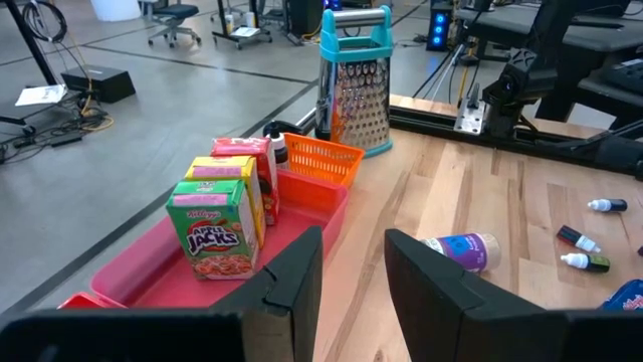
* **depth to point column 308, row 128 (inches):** 26.4
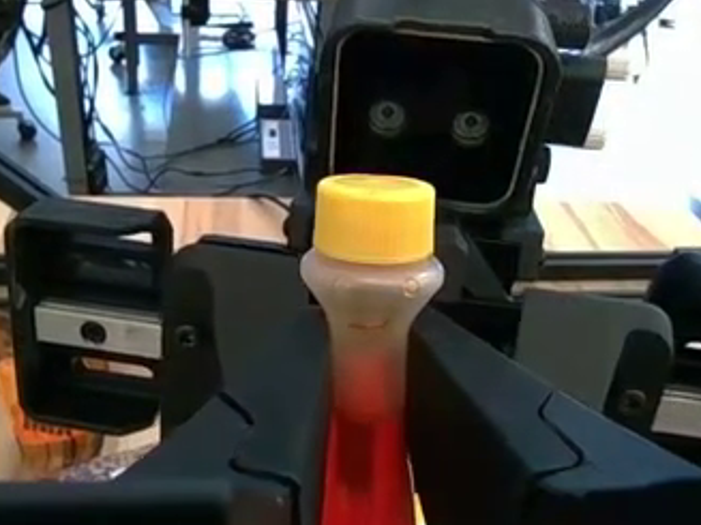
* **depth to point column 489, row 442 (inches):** 2.7
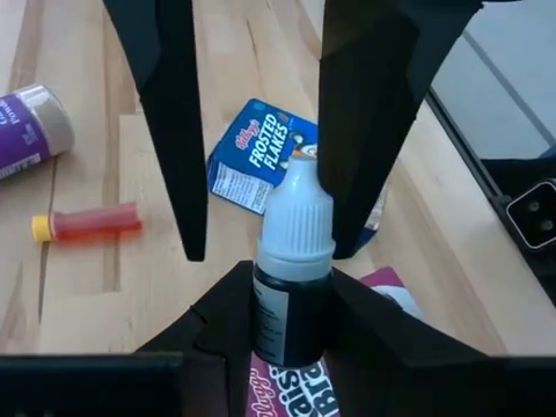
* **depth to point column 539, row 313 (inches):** 11.7
